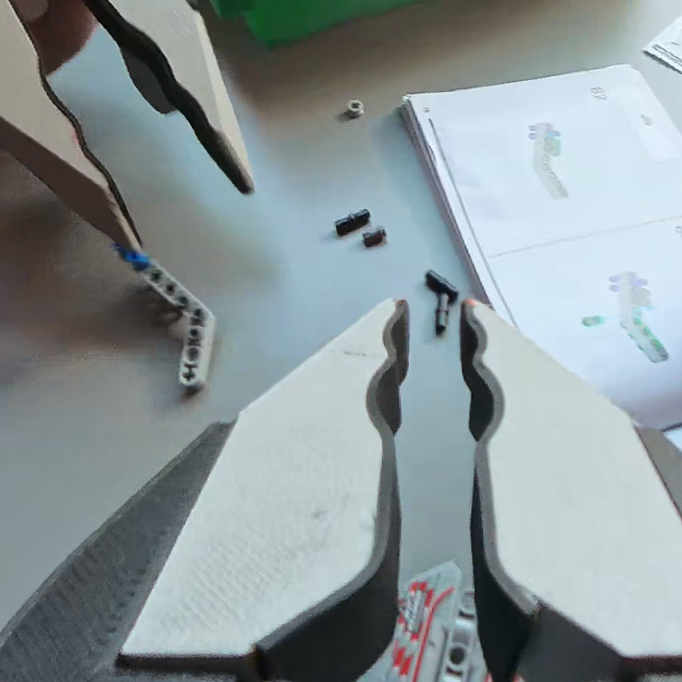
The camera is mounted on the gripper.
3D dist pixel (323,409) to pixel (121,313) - 19 centimetres
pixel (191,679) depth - 6 centimetres
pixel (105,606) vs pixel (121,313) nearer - pixel (105,606)
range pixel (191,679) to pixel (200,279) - 22 centimetres
